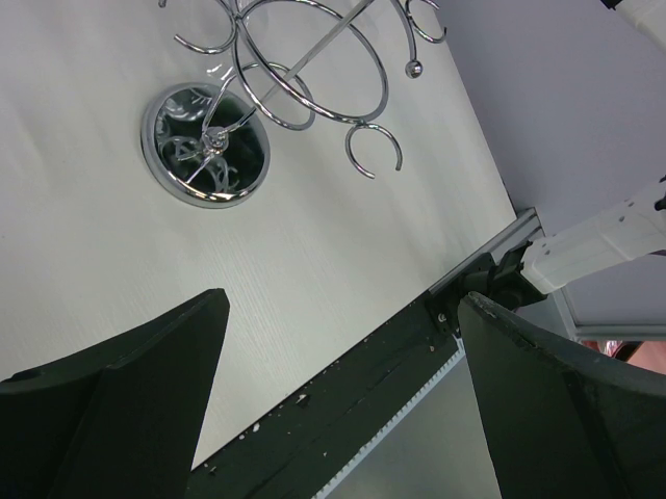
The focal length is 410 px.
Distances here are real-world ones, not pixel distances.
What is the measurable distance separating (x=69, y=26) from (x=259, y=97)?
0.693 ft

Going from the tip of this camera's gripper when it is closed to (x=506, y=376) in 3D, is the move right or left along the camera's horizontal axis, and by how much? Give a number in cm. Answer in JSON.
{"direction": "right", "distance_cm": 4.3}

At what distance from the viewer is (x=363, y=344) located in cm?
55.6

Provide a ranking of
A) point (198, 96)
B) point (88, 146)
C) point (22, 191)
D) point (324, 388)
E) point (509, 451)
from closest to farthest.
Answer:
1. point (509, 451)
2. point (22, 191)
3. point (88, 146)
4. point (198, 96)
5. point (324, 388)

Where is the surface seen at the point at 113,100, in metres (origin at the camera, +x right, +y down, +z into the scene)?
(-0.237, -0.158, 0.425)

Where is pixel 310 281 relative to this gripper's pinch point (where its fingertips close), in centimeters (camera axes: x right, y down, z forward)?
(-3.7, 2.1, 37.7)

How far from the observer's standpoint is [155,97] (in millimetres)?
450

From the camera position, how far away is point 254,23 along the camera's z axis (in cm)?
54.2

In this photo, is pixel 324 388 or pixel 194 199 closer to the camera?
pixel 194 199

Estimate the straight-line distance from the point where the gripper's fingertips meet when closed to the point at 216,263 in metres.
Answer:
0.340

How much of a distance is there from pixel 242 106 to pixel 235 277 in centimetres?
21.0

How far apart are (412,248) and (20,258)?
1.614 feet

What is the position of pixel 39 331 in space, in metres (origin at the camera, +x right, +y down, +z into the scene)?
(-0.266, 0.072, 0.357)

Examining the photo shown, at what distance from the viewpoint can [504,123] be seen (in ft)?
2.744

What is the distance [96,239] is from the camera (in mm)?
395

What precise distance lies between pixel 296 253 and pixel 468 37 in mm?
609

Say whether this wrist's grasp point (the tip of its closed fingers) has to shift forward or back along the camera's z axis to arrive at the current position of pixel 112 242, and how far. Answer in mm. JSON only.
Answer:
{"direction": "forward", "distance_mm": 253}

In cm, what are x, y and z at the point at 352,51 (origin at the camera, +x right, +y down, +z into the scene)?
(2.2, -31.5, 64.0)

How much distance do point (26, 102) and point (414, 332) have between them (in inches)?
21.25

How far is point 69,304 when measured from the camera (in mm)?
373

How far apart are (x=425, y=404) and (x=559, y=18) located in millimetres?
682

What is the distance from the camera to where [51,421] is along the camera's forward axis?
62 mm

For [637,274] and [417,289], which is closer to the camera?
[417,289]

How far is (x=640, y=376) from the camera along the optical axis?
74mm

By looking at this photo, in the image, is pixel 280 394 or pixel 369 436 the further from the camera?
pixel 369 436

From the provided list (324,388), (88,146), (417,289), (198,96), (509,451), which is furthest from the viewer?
(417,289)

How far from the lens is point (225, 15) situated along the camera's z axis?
0.519 metres
